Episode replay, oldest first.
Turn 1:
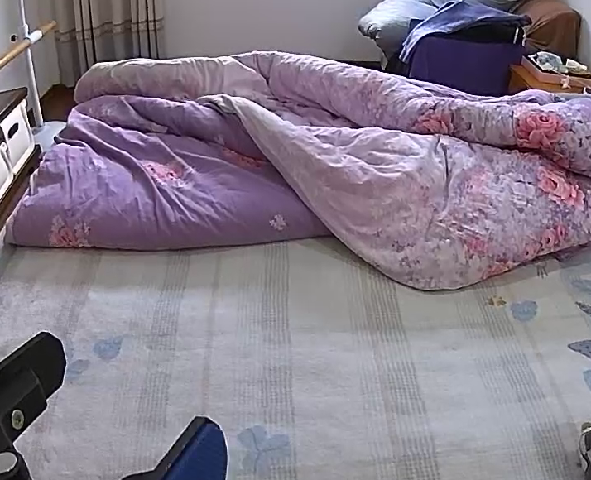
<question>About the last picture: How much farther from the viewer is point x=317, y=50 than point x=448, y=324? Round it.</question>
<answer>Approximately 2.18 m.</answer>
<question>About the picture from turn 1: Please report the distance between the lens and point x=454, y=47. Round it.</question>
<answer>Approximately 2.11 m.</answer>
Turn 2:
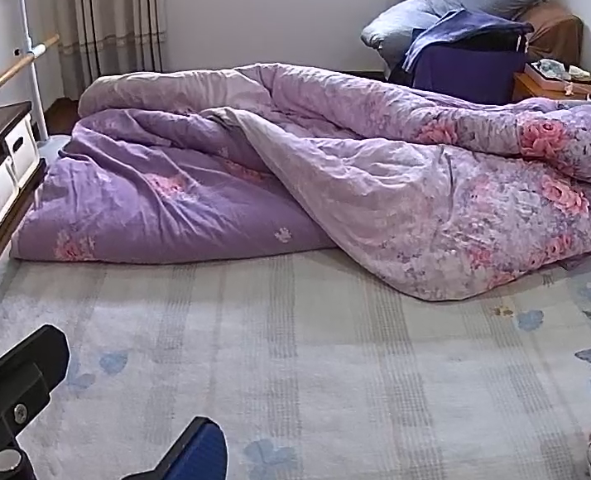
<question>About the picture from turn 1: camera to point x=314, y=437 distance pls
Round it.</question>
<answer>Approximately 0.74 m.</answer>
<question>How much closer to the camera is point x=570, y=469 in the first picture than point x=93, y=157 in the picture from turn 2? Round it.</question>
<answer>0.65 m.</answer>
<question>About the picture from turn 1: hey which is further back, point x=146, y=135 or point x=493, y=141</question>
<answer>Point x=146, y=135.</answer>
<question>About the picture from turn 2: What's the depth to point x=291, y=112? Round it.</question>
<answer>Approximately 1.48 m.</answer>
